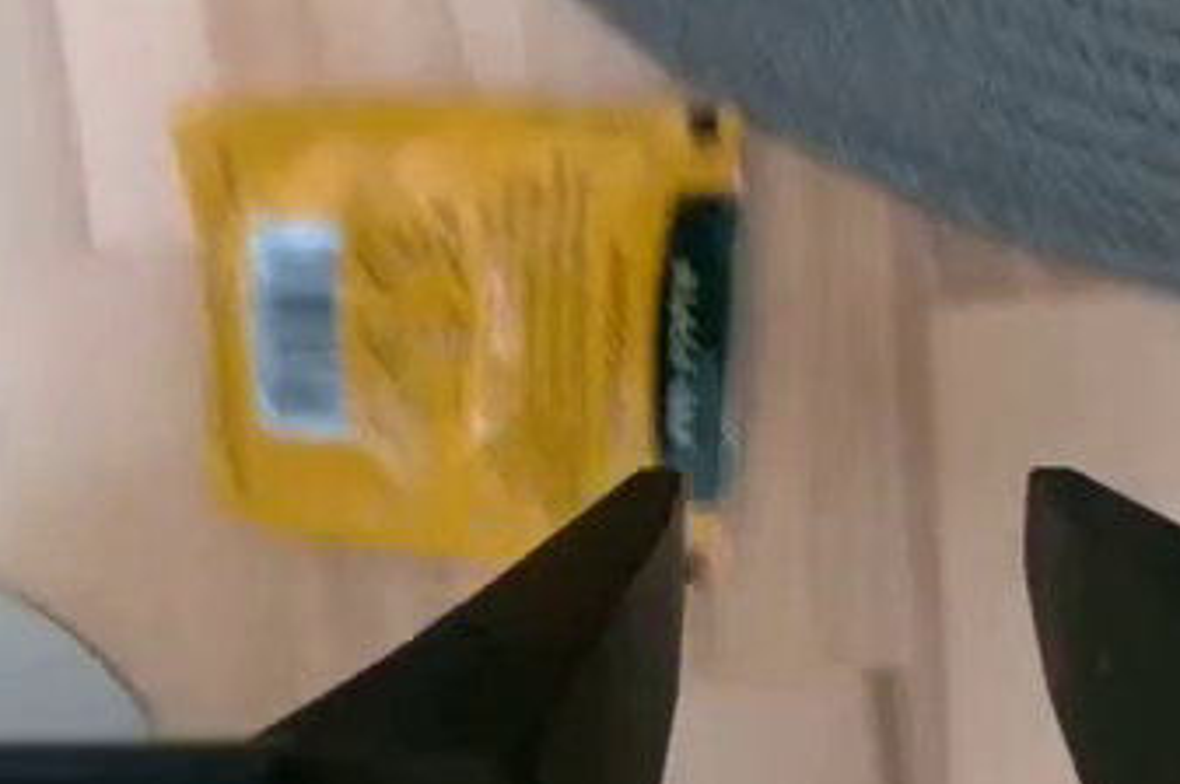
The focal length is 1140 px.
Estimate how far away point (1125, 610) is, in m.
0.084
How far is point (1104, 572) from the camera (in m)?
0.087
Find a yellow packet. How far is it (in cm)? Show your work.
Location: (463, 246)
Edges: (211, 329), (730, 329)
Apparent size = 730 - 211 = 519 px
Actual size ≈ 7.1 cm
Distance = focal length · actual size / apparent size = 1140 · 7.1 / 519 = 15.6 cm
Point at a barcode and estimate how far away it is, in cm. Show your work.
Location: (295, 246)
Edges: (292, 225), (301, 435)
Apparent size = √((301 - 292)² + (435 - 225)²) = 210 px
Actual size ≈ 2.9 cm
Distance = focal length · actual size / apparent size = 1140 · 2.9 / 210 = 15.7 cm
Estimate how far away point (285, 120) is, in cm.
14.9
